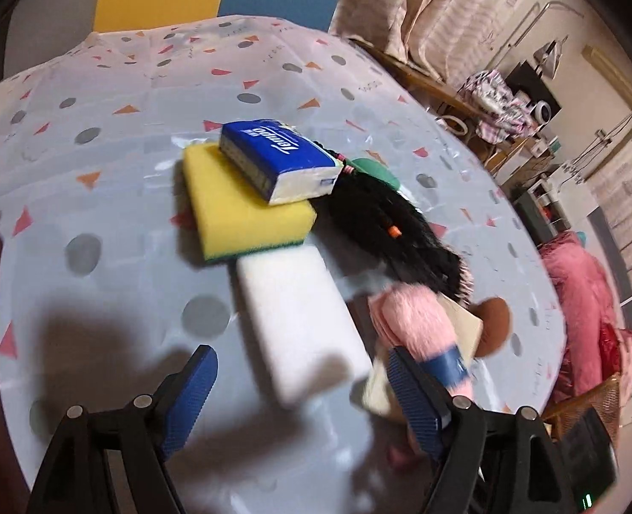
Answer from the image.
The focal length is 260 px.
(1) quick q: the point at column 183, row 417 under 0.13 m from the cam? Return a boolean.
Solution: true
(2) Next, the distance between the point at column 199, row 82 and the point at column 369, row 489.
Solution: 0.503 m
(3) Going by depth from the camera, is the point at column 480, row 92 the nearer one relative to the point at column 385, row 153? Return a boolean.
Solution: false
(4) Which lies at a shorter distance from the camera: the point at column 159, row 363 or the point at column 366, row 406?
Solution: the point at column 159, row 363
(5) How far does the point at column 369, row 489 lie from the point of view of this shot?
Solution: 0.119 m
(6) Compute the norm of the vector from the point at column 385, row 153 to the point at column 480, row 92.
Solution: 1.406 m
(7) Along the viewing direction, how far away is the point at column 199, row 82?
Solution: 0.302 m
